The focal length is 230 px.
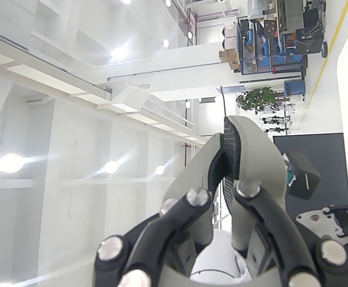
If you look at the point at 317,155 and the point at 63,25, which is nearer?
the point at 317,155

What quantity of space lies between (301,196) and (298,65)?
469.1cm

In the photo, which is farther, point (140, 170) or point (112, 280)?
point (140, 170)

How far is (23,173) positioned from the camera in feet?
10.803

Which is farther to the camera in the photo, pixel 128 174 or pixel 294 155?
pixel 128 174

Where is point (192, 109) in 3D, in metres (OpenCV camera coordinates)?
(0.586, -0.926, 6.118)

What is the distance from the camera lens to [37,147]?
3.431m

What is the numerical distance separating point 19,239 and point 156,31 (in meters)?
4.412

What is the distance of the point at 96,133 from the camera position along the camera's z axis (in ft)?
13.499

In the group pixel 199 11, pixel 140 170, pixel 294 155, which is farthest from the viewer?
pixel 199 11

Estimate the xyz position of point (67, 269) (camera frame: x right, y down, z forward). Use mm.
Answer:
(-1490, 1791, 3598)

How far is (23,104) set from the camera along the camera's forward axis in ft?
10.774

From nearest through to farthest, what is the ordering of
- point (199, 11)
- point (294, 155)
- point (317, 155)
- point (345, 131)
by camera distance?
point (294, 155) → point (345, 131) → point (317, 155) → point (199, 11)

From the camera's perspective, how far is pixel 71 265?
3666mm

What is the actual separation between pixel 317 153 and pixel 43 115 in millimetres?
3455

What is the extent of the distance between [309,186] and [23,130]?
3.711 metres

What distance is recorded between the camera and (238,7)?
5.219m

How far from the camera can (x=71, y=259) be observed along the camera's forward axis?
3682 mm

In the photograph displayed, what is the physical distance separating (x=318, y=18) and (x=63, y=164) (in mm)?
4581

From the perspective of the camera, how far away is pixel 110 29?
419.8 centimetres

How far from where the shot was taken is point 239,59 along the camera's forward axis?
3.994 metres

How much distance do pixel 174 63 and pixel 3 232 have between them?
11.696ft

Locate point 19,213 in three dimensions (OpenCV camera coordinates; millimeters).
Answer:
(-1954, 893, 3303)
